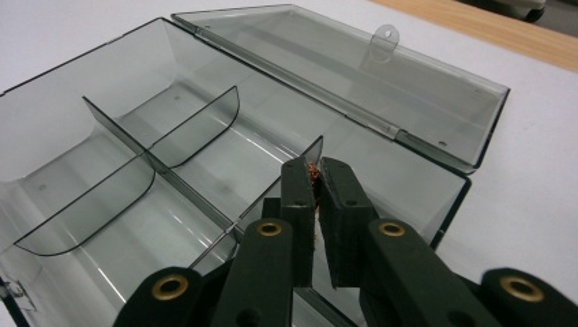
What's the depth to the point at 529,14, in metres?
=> 1.396
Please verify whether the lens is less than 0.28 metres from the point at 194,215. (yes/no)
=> Yes
